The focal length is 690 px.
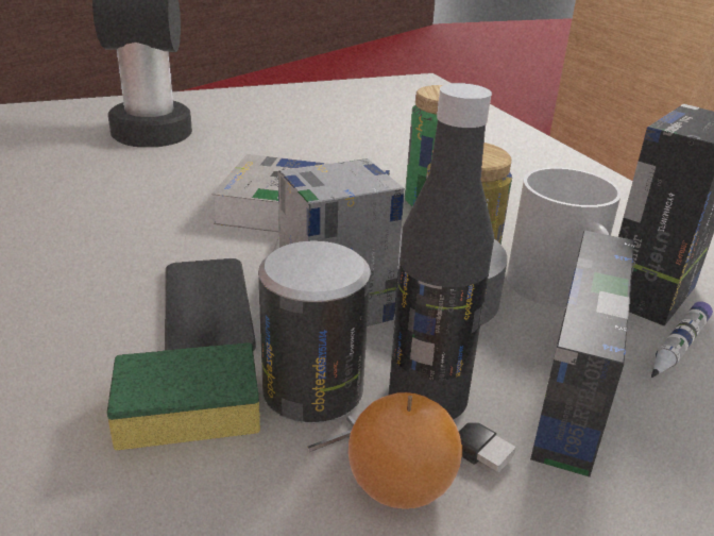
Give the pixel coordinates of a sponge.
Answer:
(183, 396)

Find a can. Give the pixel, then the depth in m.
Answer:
(313,330), 0.440 m

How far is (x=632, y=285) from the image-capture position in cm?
61.2

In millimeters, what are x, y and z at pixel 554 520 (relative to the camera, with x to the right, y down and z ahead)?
(122, 156, 421)

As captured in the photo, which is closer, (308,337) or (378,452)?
(378,452)

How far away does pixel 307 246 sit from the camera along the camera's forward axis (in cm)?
48.0

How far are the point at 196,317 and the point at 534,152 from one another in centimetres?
58.6

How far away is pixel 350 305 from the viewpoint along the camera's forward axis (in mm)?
441

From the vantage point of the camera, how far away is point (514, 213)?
795mm

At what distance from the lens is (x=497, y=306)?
610mm

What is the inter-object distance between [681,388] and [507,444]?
172mm

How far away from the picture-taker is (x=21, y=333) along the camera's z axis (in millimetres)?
563

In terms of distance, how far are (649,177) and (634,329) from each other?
0.442 feet

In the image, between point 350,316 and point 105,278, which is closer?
point 350,316

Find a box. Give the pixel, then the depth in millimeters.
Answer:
(587,355), 409 millimeters

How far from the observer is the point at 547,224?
1.947 feet

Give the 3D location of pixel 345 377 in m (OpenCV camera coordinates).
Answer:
(-0.008, 0.074, 0.470)

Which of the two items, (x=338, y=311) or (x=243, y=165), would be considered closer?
(x=338, y=311)

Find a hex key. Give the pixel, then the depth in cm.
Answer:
(333,438), 46.9 cm

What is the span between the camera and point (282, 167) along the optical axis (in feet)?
2.589

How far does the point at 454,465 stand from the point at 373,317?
201 mm
